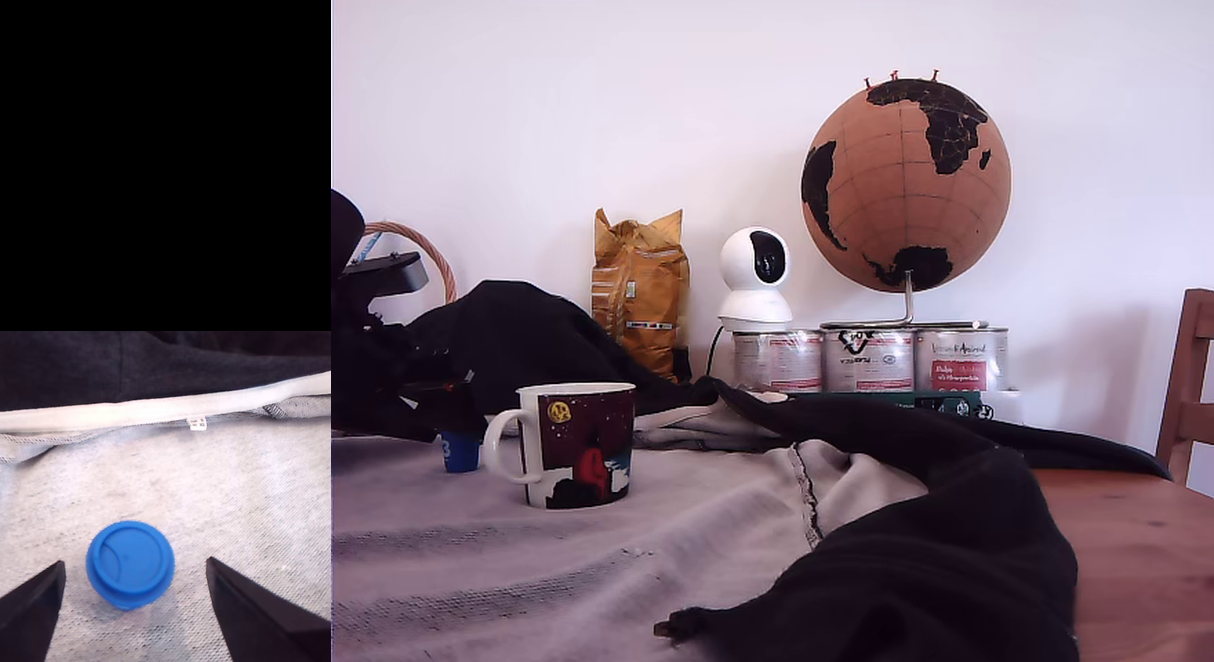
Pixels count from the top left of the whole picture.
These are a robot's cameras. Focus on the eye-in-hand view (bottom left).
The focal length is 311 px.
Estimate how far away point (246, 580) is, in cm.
10.7
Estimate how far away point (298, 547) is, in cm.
17.8
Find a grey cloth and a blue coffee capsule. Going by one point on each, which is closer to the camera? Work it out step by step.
Grey cloth: at (244, 496), depth ~ 19.6 cm
Blue coffee capsule: at (131, 565), depth ~ 12.9 cm
Comparison: 12.9 < 19.6
Closer to the camera: blue coffee capsule
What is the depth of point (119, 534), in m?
0.138
